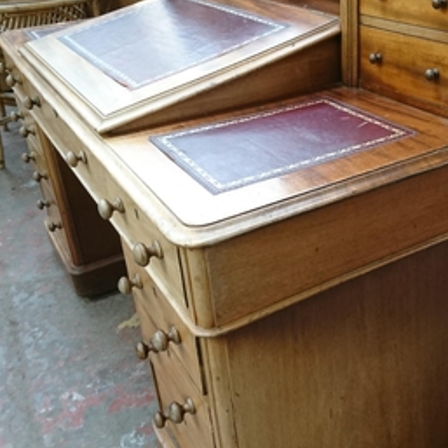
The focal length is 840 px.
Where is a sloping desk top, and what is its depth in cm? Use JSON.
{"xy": [176, 49], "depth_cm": 145.9}
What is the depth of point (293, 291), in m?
1.09
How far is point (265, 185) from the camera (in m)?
1.08
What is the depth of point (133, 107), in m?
1.27
